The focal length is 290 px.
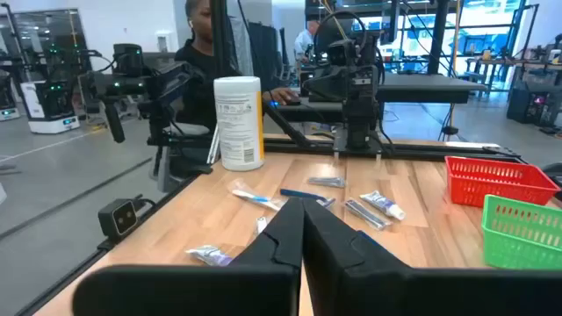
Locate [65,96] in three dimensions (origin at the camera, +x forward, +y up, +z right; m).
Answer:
(4.109, 0.906, -3.109)

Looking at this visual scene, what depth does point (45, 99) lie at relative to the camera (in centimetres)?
393.9

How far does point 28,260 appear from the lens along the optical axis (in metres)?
1.77

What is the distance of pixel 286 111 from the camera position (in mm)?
1105

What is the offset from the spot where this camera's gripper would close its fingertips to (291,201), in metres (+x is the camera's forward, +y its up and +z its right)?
(-0.008, 0.004, -0.006)

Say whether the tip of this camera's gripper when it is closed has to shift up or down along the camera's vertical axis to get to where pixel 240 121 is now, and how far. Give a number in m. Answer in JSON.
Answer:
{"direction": "up", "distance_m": 0.103}

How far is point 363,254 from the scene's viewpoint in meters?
0.06

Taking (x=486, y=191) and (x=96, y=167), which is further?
(x=96, y=167)

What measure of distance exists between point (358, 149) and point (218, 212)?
41.7 cm

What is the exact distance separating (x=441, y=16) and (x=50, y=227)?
2860 millimetres

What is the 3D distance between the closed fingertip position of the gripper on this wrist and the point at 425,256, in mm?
358

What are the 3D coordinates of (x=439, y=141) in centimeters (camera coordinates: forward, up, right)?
(83.0, 5.2, 46.7)

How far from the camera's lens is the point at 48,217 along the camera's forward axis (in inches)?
88.86

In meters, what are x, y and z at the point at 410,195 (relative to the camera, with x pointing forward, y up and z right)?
(0.553, -0.070, 0.254)

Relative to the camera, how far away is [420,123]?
3838mm

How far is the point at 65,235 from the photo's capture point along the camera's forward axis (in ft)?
6.63

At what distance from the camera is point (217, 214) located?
502 millimetres

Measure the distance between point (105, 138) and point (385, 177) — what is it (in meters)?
4.56

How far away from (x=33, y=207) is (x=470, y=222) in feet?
10.06

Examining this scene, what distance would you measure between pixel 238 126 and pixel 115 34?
453.1 cm

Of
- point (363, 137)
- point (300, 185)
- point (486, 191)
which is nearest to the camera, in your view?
point (486, 191)

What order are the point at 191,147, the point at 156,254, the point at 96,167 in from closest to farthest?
the point at 156,254
the point at 191,147
the point at 96,167

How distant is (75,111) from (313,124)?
4.60 m

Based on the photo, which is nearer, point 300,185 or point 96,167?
point 300,185

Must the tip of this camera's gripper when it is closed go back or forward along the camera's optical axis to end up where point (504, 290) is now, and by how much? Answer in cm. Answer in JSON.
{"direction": "back", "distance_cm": 7.5}

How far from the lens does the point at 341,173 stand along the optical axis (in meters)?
0.66
